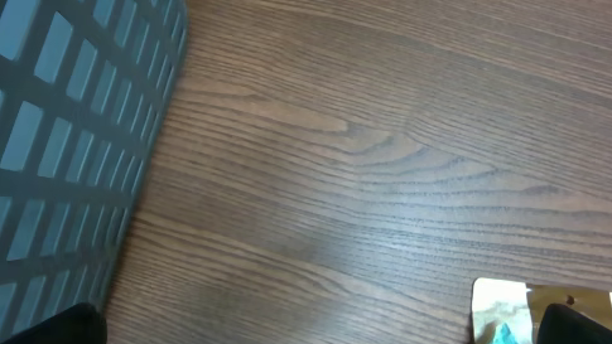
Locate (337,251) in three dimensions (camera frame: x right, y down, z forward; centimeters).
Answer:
(2.6, 6.6, 33.6)

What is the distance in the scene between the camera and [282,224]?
33.9 centimetres

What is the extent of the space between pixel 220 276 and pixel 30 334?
265 mm

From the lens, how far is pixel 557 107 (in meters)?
0.358

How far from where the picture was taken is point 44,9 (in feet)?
0.535

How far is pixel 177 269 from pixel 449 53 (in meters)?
0.299

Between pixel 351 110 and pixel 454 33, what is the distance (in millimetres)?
119

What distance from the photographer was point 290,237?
1.107 feet

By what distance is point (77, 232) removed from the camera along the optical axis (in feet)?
0.792

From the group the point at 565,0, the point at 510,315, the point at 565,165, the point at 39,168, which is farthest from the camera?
the point at 565,0

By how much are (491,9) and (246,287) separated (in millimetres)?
328

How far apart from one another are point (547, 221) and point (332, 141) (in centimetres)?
19.5

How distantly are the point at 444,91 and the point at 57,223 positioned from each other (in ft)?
1.004

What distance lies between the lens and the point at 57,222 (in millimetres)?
215

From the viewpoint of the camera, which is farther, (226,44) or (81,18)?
(226,44)

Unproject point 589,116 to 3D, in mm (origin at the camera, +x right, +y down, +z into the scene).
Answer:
(252, -49, 357)

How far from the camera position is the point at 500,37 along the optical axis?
36.7 cm

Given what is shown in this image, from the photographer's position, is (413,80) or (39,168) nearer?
(39,168)

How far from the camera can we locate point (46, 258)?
21.3 centimetres

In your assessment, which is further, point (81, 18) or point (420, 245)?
point (420, 245)

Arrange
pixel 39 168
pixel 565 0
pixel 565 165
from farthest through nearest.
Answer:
pixel 565 0
pixel 565 165
pixel 39 168

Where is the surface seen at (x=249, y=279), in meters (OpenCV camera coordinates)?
(-0.046, 0.087, 0.332)

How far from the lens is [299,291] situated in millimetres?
331
